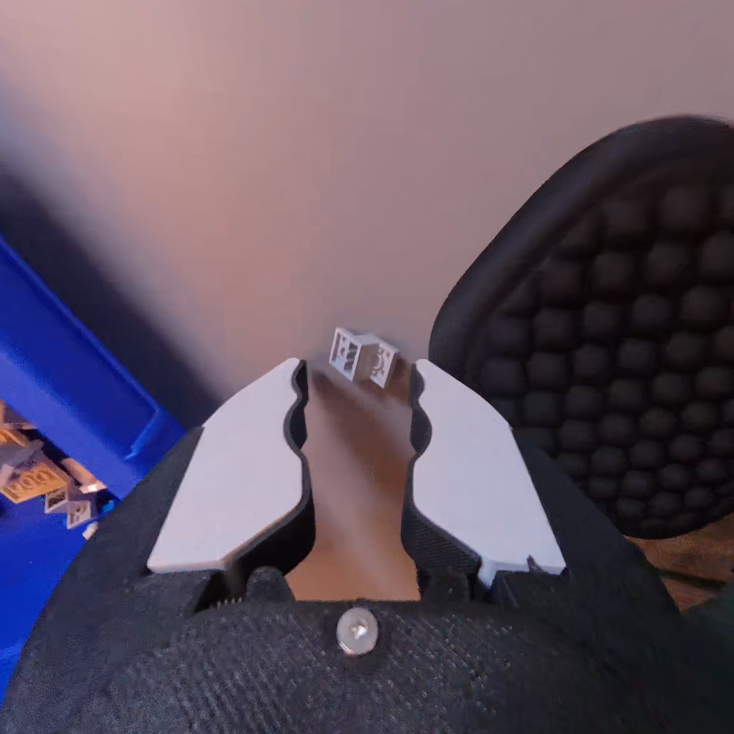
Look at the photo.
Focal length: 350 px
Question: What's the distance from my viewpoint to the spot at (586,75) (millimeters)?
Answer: 112 millimeters

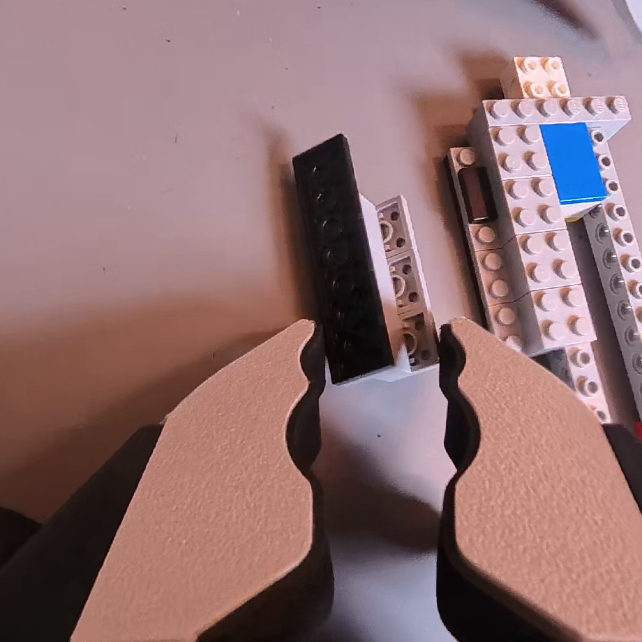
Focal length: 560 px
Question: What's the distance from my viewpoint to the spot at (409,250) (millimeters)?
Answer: 147 millimeters

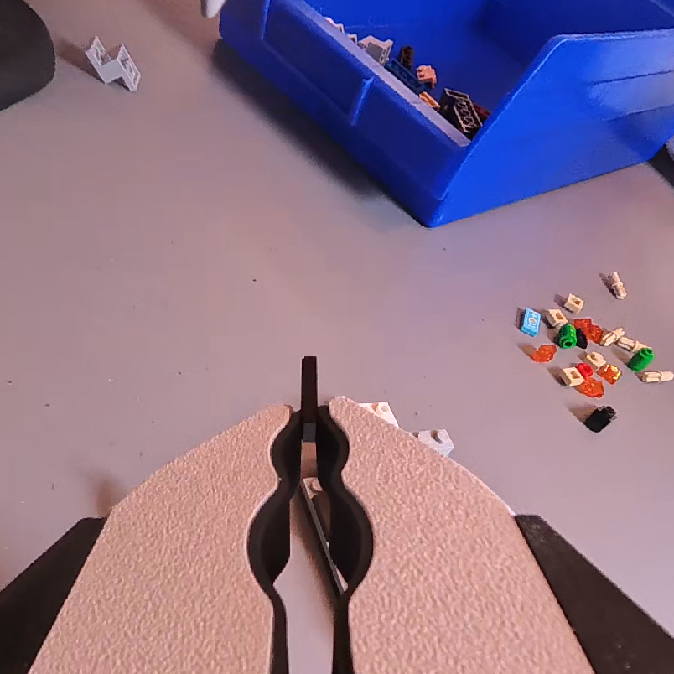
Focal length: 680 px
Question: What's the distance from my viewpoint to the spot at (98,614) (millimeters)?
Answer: 74 millimeters

